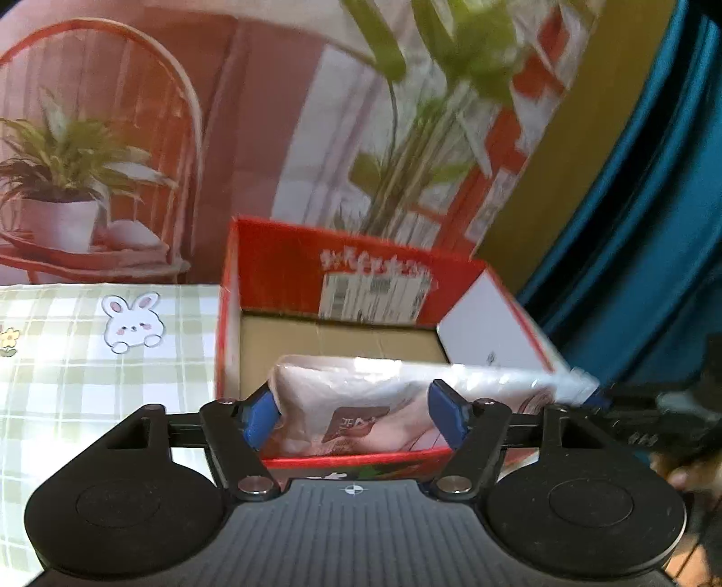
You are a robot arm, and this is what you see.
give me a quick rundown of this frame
A two-jawed gripper is holding a whitish plastic packet at an open box on a table with a checked cloth, with a plant-themed backdrop and a curtain behind and another gripper partly visible at the right.
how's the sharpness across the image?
a bit soft, with some blur at right
From the camera, how far is the teal curtain located at [632, 226] (cm)? Roughly is fine.
roughly 54 centimeters
Q: distance between the spot at [86, 307] and the teal curtain located at [632, 226] (cm)? Roughly is fine.
roughly 97 centimeters
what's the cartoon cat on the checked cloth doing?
It's a cartoon bunny rather than a cat, and it's just a printed figure with a smiling face.
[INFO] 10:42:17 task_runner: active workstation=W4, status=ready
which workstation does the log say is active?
The log says workstation W4 is active.
what depth is the white plastic packet located at [361, 398] at
Give it in cm. Roughly is fine.
roughly 15 centimeters
I'm wondering how far the white plastic packet located at [361, 398] is from the open red box located at [280, 267]. Give it in cm. Roughly is fine.
roughly 22 centimeters
